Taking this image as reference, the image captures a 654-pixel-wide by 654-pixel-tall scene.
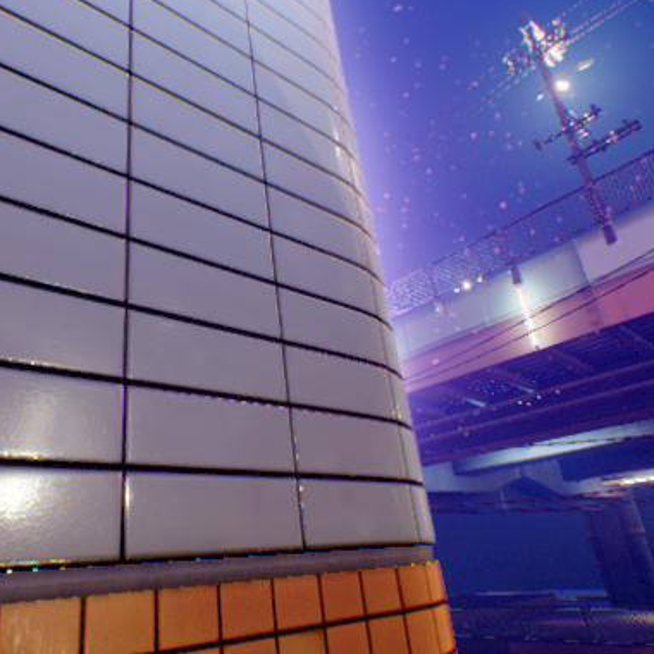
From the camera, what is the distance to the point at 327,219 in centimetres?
293

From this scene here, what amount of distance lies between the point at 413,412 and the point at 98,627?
811 inches

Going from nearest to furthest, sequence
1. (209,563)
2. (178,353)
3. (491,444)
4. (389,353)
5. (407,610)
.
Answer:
(209,563) → (178,353) → (407,610) → (389,353) → (491,444)

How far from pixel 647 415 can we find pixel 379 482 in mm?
18695

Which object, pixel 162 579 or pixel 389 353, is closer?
pixel 162 579

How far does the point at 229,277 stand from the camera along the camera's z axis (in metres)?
2.25

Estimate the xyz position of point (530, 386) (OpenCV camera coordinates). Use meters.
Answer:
(6.36, 1.89, 18.86)

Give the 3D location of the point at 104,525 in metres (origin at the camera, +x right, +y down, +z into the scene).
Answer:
(-0.65, 0.58, 1.52)

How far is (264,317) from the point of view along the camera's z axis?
232cm

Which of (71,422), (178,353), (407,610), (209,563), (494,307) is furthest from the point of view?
(494,307)

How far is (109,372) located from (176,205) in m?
0.81

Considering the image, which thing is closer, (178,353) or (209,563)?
(209,563)

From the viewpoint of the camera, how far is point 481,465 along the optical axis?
26055 mm

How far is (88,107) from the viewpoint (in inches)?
79.9

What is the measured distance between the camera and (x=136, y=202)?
2.04 metres

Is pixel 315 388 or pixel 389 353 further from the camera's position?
pixel 389 353

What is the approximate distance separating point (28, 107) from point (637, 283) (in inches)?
604

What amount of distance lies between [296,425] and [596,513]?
46172 millimetres

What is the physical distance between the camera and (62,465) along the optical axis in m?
1.49

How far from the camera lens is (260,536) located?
6.27 feet

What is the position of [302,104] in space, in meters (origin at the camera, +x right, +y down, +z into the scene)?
(-0.16, -1.29, 3.18)

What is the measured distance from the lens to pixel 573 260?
51.6 ft

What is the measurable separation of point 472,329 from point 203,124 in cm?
1570
